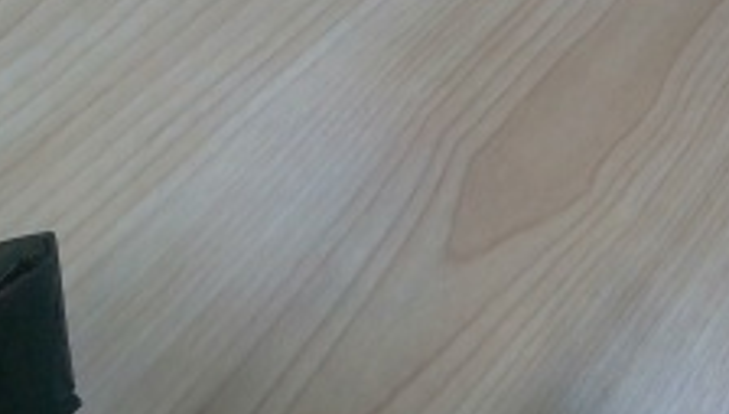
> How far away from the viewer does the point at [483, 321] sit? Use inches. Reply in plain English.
The camera is 5.1 inches from the point at [483, 321].
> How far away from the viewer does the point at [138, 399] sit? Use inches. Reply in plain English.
The camera is 4.6 inches from the point at [138, 399].
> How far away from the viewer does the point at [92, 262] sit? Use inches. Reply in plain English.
The camera is 5.1 inches from the point at [92, 262].
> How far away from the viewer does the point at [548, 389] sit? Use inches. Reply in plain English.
The camera is 4.8 inches from the point at [548, 389].
